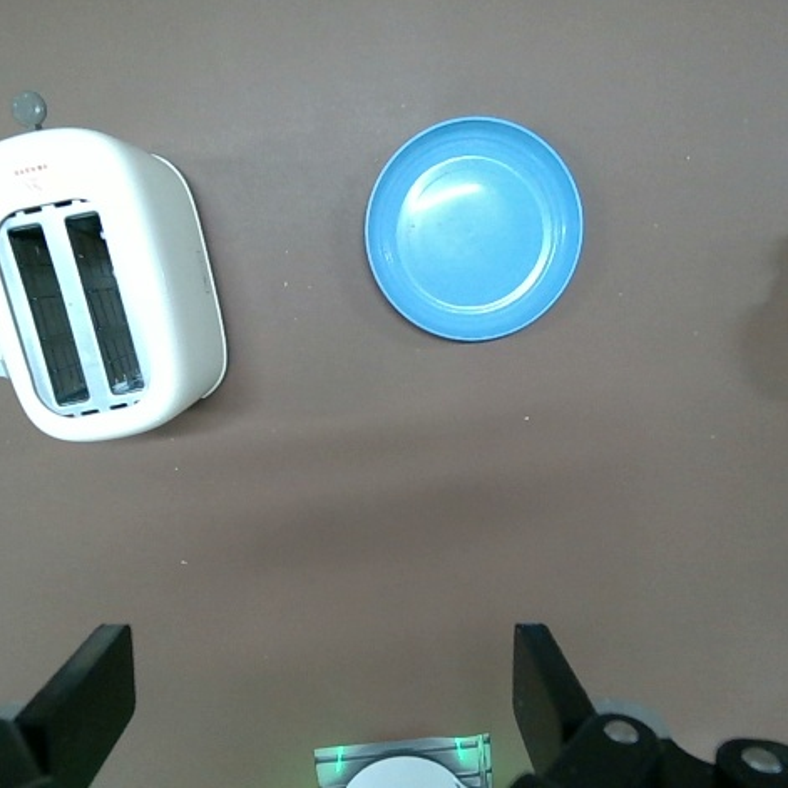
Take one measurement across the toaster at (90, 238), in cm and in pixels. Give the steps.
Physical size ≈ 21.6 cm
Opposite edges: (83, 129), (105, 438)
Apparent size = √((105 − 83)² + (438 − 129)²) = 310 px
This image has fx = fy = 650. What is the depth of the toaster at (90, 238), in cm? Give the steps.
Distance = focal length × physical size ÷ apparent size = 650 × 21.6 ÷ 310 = 45.3 cm
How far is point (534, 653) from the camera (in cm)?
13.3
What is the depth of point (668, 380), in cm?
63.8
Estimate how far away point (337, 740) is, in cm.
71.2
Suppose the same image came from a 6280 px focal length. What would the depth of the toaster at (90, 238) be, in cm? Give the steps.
Distance = focal length × physical size ÷ apparent size = 6280 × 21.6 ÷ 310 = 437.6 cm
